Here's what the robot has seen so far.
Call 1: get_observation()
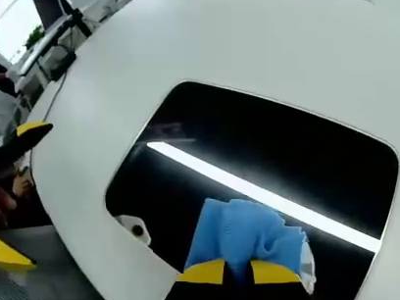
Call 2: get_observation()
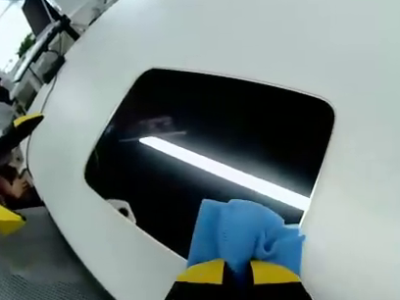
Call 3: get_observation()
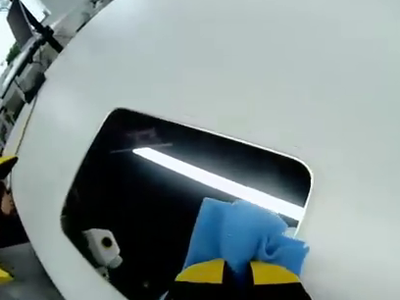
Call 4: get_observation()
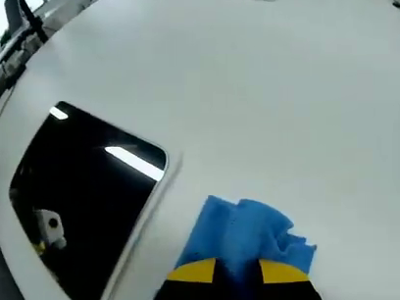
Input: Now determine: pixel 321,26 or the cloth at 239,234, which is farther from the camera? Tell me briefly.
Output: Looks like pixel 321,26.
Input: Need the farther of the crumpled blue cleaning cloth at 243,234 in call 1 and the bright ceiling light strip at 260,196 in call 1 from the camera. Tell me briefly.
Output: It's the bright ceiling light strip.
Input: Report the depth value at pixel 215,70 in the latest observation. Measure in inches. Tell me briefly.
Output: That's 8.3 inches.
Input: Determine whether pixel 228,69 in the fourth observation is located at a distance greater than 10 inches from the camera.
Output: No
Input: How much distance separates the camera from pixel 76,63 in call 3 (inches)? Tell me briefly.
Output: Estimated at 15.5 inches.
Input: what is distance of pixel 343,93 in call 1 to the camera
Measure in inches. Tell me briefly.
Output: Estimated at 6.1 inches.
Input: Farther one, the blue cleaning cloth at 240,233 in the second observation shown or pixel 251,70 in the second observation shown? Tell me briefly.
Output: Pixel 251,70 in the second observation shown, it's more distant.
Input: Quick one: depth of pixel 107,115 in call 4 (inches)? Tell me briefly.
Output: Somewhere near 8.3 inches.
